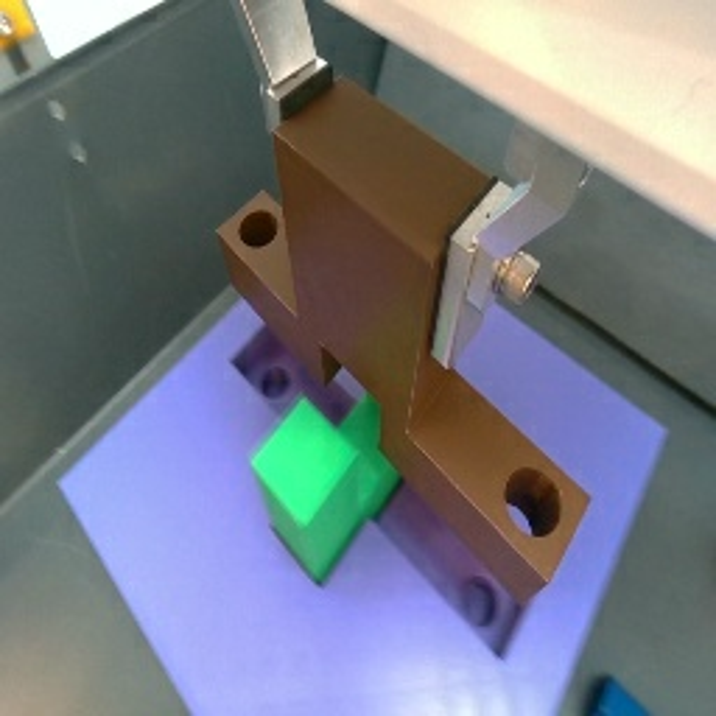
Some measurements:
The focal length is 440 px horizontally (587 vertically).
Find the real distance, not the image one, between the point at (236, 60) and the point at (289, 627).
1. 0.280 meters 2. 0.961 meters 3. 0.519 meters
1
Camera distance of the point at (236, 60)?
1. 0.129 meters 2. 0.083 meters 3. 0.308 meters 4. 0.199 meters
3
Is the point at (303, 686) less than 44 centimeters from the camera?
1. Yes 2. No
1
